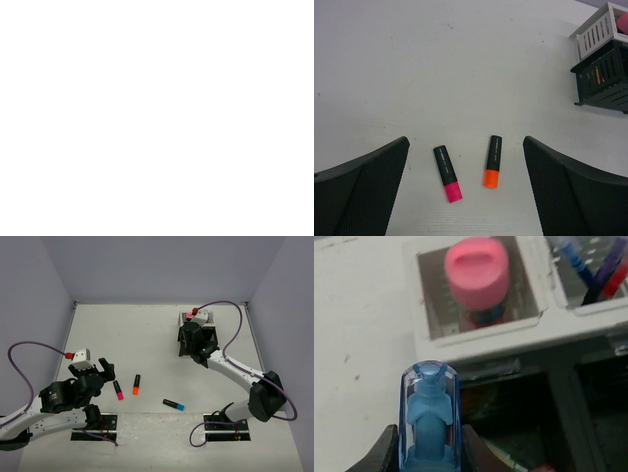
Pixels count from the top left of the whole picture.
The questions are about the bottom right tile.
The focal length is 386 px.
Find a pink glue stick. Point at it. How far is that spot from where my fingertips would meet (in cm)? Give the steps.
Where the fingertips would meet: at (431, 428), depth ≈ 14.9 cm
Pink glue stick: at (477, 273), depth ≈ 24.6 cm
Forward = object depth - fingertip depth = 24.6 - 14.9 = 9.7 cm
Right of the fingertips ≈ 2.9 cm
Down from the fingertips ≈ -8.7 cm
Total distance = √(forward² + right² + down²) = √(9.7² + 2.9² + (-8.7)²) = 13.3 cm
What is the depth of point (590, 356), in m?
0.23
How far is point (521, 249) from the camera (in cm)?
26.8
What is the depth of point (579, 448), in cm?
21.0
